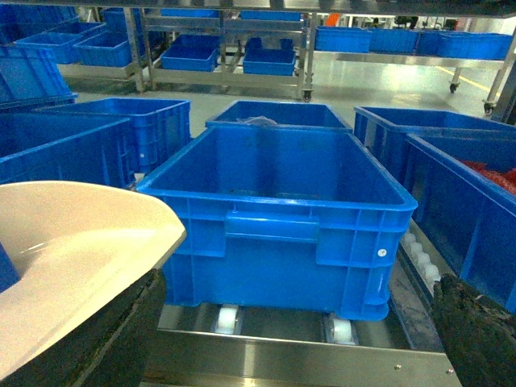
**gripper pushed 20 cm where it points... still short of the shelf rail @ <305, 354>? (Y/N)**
N

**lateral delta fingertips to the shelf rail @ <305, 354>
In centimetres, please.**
Right: 3.5 cm

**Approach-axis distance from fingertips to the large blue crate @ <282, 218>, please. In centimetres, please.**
21.7 cm

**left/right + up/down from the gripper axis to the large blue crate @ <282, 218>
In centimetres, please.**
Right: 0.7 cm, down: 12.3 cm

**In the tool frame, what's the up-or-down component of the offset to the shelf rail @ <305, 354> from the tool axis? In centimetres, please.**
Down: 25.7 cm

